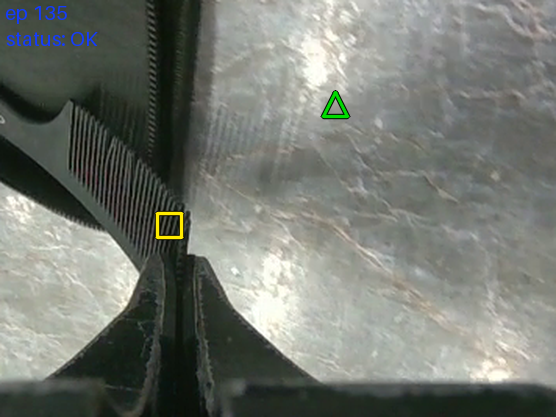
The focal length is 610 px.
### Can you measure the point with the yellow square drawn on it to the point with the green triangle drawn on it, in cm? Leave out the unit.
5.2

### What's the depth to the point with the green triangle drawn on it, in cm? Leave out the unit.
14.1

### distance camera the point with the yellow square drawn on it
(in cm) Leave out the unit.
15.6

